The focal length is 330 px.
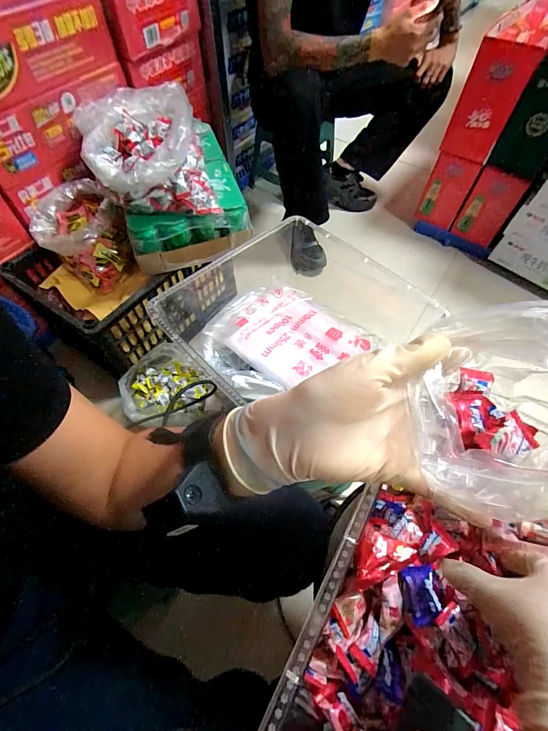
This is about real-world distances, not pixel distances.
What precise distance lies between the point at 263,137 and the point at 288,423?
1.35 metres

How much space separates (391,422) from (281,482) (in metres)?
0.08

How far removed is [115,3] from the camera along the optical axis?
0.70 meters

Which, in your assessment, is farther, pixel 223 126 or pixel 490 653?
pixel 223 126

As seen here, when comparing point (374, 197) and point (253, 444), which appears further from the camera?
point (374, 197)

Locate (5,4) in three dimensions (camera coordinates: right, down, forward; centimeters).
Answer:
(-46.3, -62.3, 57.2)

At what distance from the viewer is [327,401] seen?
0.19m

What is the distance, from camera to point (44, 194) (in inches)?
30.51

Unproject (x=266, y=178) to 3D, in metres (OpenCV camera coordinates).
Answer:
(-0.031, -0.745, 1.320)

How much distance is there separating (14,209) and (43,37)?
333mm

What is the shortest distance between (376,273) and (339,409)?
1084mm

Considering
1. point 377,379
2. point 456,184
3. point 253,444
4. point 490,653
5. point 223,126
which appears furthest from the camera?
point 223,126

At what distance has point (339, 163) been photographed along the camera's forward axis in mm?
1196

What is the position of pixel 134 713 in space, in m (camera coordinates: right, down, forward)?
(-0.146, 0.366, 0.349)

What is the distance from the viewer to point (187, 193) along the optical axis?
25.72 inches

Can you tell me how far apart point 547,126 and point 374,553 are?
3.832 ft

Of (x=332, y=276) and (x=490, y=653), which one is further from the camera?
(x=332, y=276)

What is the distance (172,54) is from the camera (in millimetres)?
828

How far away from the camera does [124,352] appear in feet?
2.71

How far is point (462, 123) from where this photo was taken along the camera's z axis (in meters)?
0.96

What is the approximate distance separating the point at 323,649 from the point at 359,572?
0.270 ft

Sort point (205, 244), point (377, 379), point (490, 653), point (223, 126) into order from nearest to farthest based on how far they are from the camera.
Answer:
point (377, 379) → point (490, 653) → point (205, 244) → point (223, 126)

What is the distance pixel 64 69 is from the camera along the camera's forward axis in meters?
0.70
